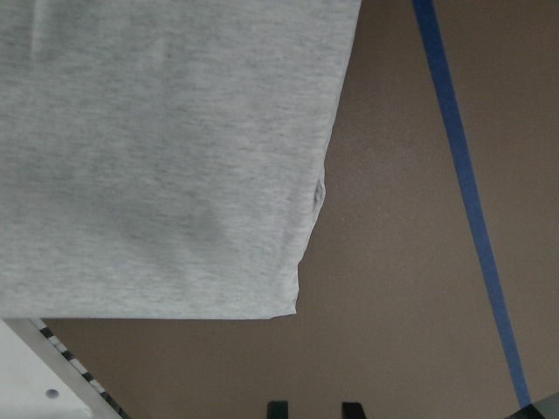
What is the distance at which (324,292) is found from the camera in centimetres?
27.5

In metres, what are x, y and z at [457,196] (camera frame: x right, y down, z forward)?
(0.112, -0.007, 0.256)

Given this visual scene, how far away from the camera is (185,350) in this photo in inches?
11.14

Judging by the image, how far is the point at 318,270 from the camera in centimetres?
26.6

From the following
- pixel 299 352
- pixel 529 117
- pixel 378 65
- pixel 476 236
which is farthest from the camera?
pixel 299 352

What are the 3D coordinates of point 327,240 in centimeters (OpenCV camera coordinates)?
(3.0, 2.1, 25.8)

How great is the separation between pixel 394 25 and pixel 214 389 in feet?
0.886

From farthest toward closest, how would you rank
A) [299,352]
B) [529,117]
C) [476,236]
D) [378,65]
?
[299,352]
[476,236]
[529,117]
[378,65]

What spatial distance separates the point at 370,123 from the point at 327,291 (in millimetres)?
115

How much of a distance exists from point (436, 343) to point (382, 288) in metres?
0.069

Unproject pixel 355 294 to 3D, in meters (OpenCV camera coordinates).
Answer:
(0.052, 0.059, 0.278)

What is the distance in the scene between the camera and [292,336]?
0.942 feet

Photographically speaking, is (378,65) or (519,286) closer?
(378,65)

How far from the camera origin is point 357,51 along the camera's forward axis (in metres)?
0.214

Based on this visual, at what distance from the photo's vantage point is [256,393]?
0.305 meters

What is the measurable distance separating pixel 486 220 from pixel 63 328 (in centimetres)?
28.5

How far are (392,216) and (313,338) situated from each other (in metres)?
0.105

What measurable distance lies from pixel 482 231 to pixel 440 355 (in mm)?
105

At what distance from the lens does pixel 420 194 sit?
253 millimetres

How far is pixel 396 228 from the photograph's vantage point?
26.1 centimetres

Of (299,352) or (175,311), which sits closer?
(175,311)

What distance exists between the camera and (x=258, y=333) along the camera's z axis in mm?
284
